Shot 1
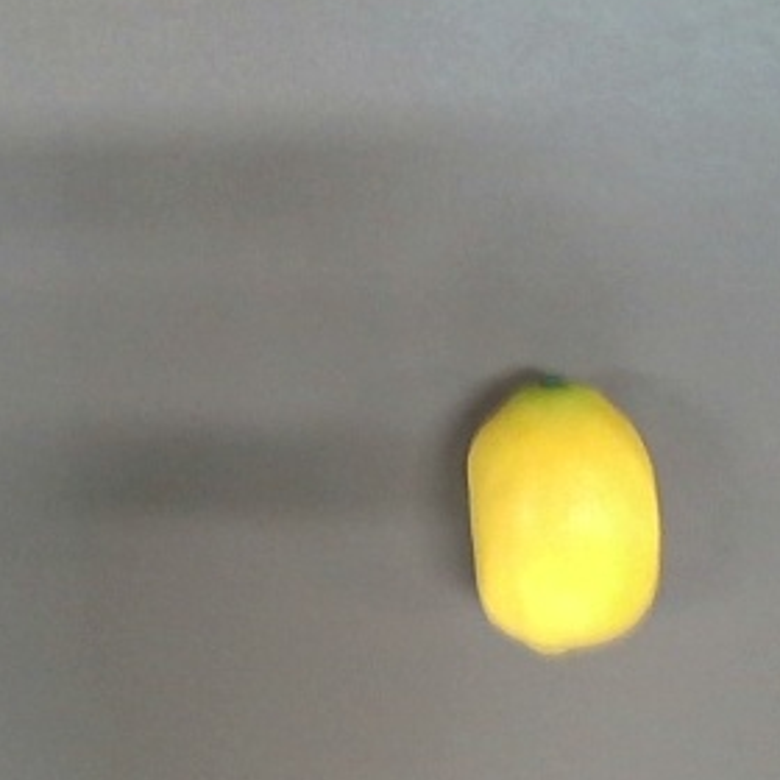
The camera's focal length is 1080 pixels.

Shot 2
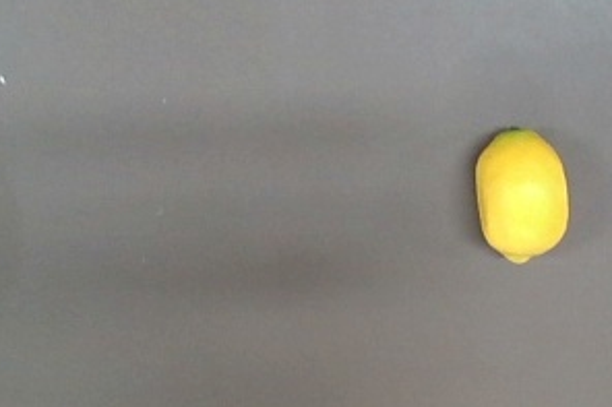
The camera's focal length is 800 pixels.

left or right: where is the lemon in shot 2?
right
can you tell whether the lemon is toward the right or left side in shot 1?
right
